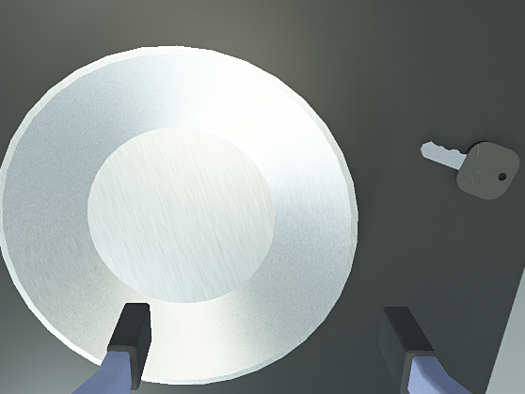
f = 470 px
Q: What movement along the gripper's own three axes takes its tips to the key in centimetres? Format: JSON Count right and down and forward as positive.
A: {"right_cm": 10.5, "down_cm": -2.7, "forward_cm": 8.9}
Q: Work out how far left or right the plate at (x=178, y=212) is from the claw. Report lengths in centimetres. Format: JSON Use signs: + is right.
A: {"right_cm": -3.8}
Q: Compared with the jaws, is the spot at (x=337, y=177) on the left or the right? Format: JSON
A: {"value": "right"}
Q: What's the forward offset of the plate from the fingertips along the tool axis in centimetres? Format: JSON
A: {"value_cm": 8.8}
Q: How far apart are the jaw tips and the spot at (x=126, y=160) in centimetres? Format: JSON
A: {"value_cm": 11.2}
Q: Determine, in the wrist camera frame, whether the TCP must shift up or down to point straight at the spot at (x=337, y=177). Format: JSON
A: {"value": "up"}
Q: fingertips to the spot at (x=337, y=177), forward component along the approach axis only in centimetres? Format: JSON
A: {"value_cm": 7.1}
